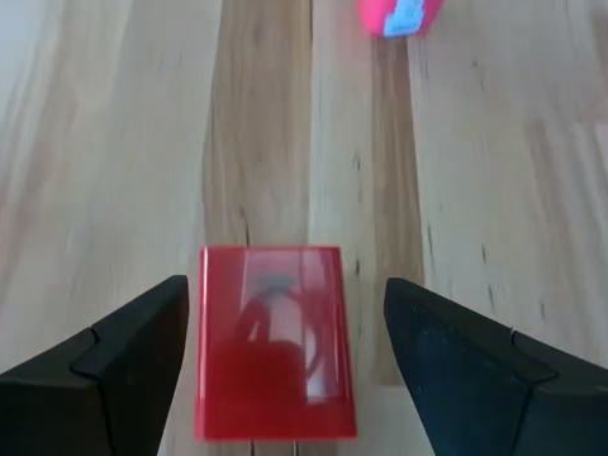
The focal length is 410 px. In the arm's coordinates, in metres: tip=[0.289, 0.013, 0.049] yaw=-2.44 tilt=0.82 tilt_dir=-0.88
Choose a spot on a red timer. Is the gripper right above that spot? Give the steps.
Red timer: at (276, 342)
Going straight down, the gripper lands at: (282, 316)
Gap right in the image: about -0.001 m
Gap up in the image: about -0.008 m
Image right, in the arm's axes = (cos(yaw), sin(yaw)) = (cos(-2.44), sin(-2.44)) = (-0.764, -0.645)
Image up, in the arm's axes = (-sin(yaw), cos(yaw)) = (0.645, -0.764)
Move = gap right * image right + gap up * image up = -0.001 * (-0.764, -0.645) + (-0.008) * (0.645, -0.764) = (-0.004, 0.007) m
New position = tip + move = (0.289, 0.013) + (-0.004, 0.007) = (0.285, 0.020) m
Length of the move = sqrt((-0.004)^2 + 0.007^2) = 0.008 m
Lined up (within 0.02 m)? 0.008 < 0.02, so yes
